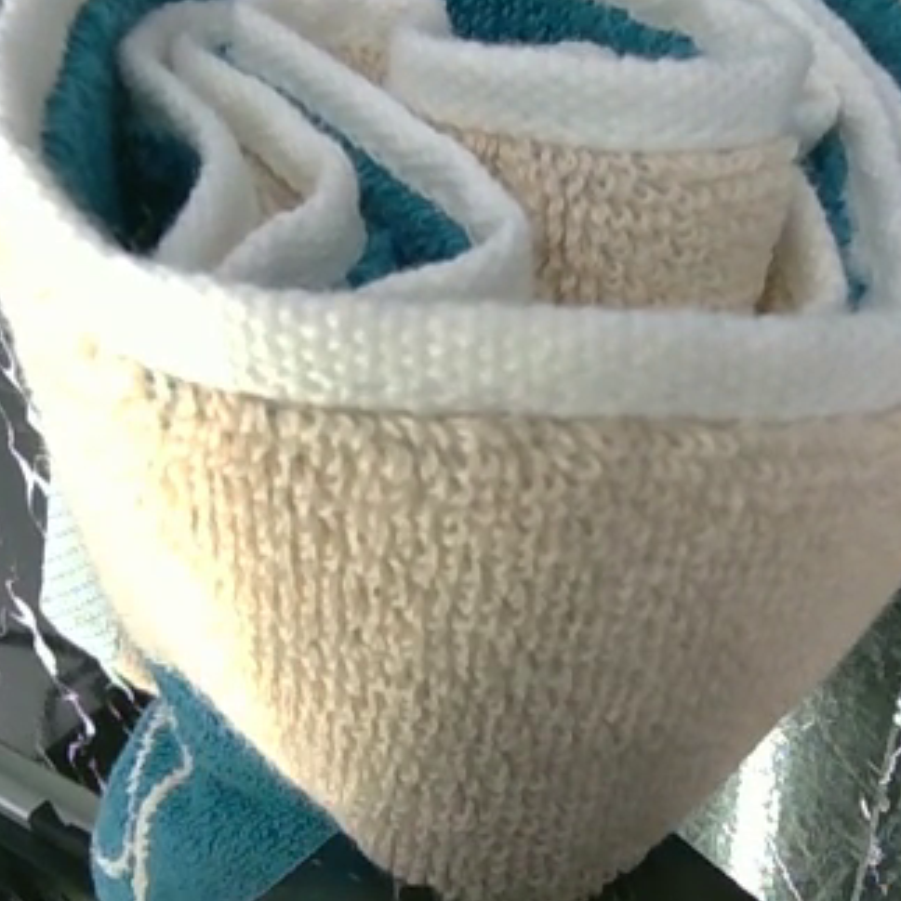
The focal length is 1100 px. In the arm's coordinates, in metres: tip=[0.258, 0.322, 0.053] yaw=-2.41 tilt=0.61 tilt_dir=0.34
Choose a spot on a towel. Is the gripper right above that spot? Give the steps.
Towel: pixel (528, 322)
Spot straight below the gripper: (662, 590)
Gap right in the image ≈ 0.031 m (as if seen from straight overhead; perspective puts the point's pixel left of the landing spot)
Gap up in the image ≈ 0.082 m
Image right, in the arm's axes = (cos(yaw), sin(yaw)) = (cos(-2.41), sin(-2.41)) = (-0.744, -0.668)
Image up, in the arm's axes = (-sin(yaw), cos(yaw)) = (0.668, -0.744)
Move = gap right × image right + gap up × image up = 0.031 × (-0.744, -0.668) + 0.082 × (0.668, -0.744) = (0.032, -0.082) m
New position = tip + move = (0.258, 0.322) + (0.032, -0.082) = (0.290, 0.240) m
Length of the move = √(0.032² + (-0.082)²) = 0.088 m
Lined up (within 0.02 m)? 0.088 ≥ 0.02, so no
